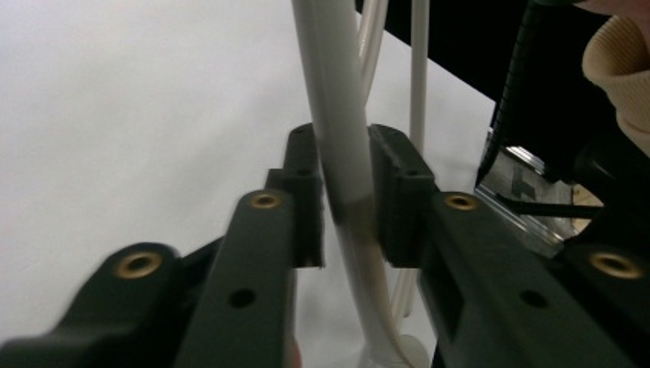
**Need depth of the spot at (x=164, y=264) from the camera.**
Roughly 6.2 cm.

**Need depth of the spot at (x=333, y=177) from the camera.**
Roughly 9.3 cm.

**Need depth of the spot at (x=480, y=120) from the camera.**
Roughly 40.0 cm.

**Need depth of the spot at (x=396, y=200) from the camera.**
Roughly 8.6 cm.

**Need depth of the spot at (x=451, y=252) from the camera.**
Roughly 6.7 cm.

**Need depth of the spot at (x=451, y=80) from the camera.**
Roughly 42.0 cm.

